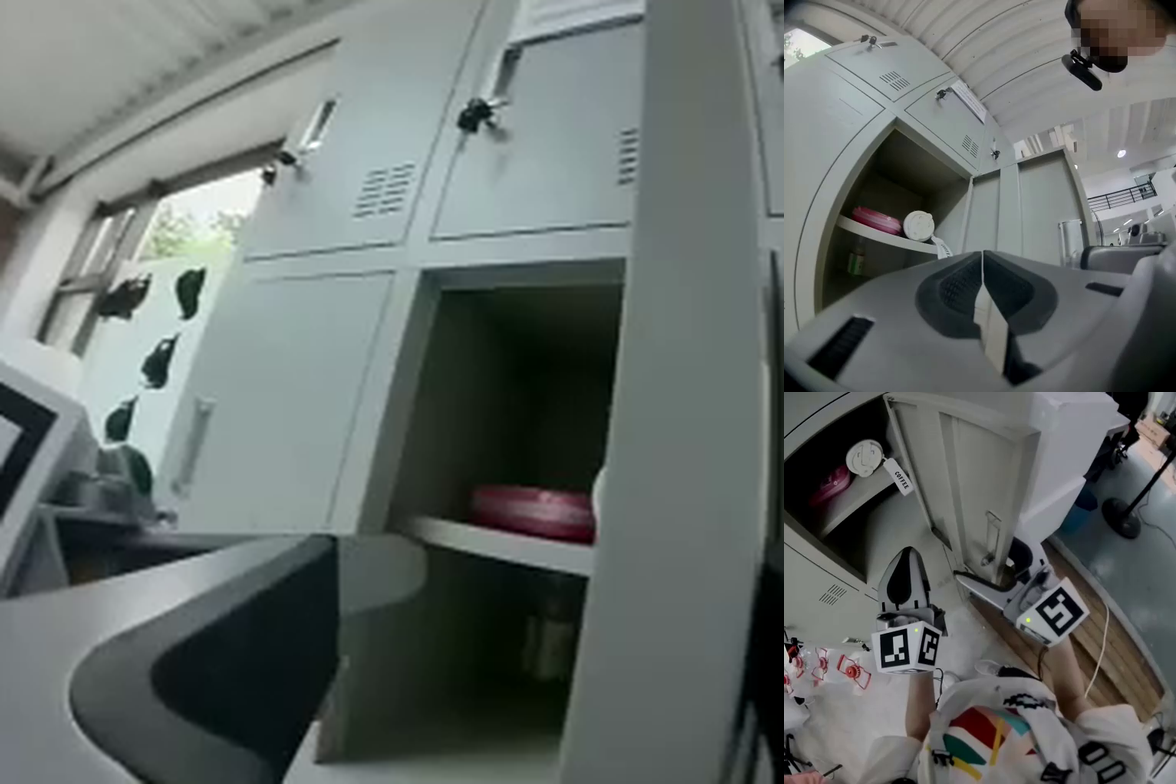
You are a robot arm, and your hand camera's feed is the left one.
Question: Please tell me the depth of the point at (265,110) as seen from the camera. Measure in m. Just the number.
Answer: 2.105

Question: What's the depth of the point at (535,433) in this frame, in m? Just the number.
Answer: 0.704

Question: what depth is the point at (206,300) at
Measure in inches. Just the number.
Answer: 86.4

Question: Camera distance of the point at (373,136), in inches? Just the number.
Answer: 22.1

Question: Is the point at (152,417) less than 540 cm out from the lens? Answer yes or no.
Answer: yes

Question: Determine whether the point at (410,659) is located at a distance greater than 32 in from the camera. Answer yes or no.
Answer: no

